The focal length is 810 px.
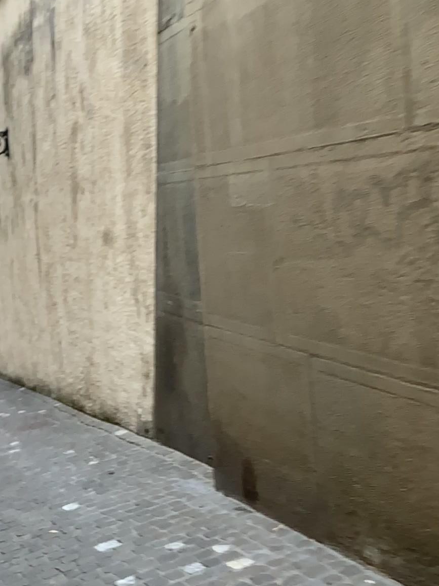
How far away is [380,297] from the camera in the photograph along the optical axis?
3.14 meters

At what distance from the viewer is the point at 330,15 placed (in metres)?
3.16

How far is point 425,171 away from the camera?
9.18 ft

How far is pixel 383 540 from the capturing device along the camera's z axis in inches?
130

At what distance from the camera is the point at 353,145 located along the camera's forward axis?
316 cm

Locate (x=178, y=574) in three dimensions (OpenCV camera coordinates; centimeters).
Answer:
(-18, 118, 351)

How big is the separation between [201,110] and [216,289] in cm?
100

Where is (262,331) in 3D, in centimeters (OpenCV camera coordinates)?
(21, 19, 405)

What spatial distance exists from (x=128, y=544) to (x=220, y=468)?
976 millimetres

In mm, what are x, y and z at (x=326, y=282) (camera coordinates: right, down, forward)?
(449, -49, 3459)

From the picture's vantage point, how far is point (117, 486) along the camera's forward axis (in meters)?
5.00

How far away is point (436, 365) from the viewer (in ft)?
9.47

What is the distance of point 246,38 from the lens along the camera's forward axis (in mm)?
3819

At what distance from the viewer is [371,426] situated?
10.8 feet
